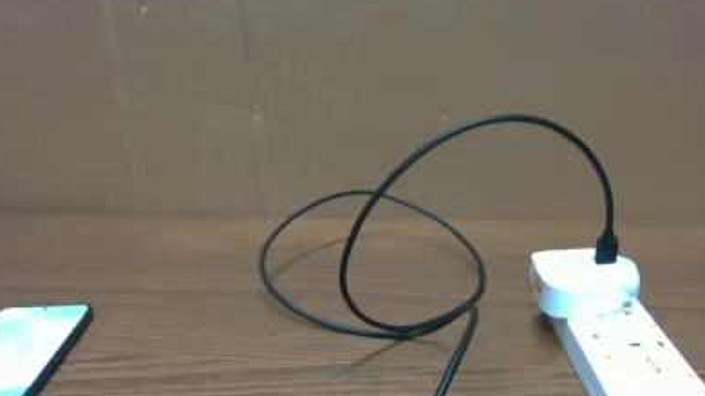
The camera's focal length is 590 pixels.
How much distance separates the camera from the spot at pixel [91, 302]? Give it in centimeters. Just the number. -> 49.4
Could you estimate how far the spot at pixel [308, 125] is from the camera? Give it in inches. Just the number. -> 24.2
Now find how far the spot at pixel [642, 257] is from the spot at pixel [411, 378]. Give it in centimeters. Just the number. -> 28.0
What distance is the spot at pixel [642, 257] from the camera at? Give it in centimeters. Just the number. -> 53.0
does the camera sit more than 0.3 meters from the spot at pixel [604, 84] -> yes
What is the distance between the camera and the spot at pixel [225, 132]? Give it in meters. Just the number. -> 0.631
